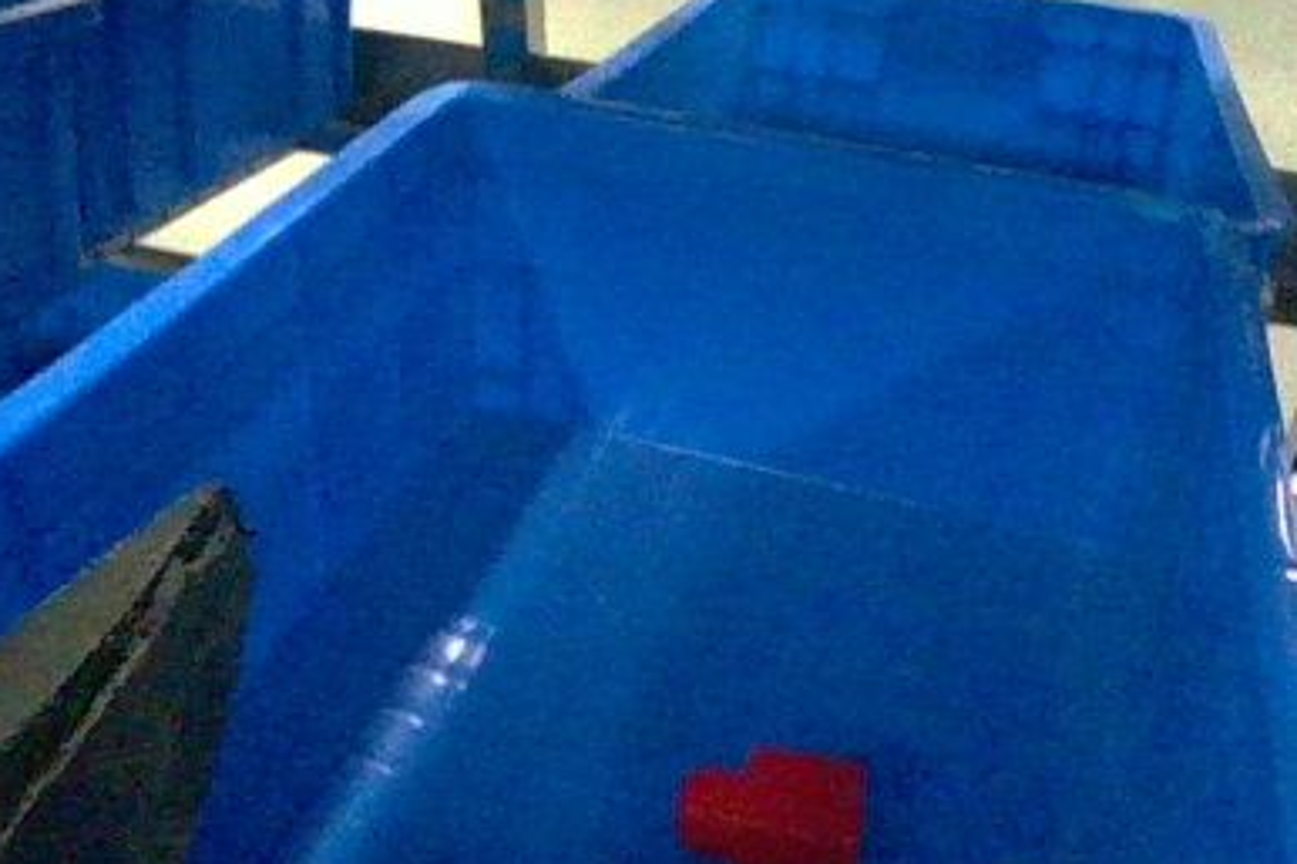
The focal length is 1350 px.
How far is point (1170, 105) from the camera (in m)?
0.908
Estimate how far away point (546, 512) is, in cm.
57.4
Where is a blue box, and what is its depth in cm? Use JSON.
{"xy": [216, 68], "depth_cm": 88.7}
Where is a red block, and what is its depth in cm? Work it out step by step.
Position in the image: (777, 818)
Opposite edges: (681, 809), (861, 835)
Apparent span = √((861 − 681)² + (835 − 809)²) = 182 px
Actual span ≈ 5.6 cm
Distance = focal length × actual span ÷ apparent span = 1350 × 5.6 ÷ 182 = 41.5 cm
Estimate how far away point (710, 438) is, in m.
0.607
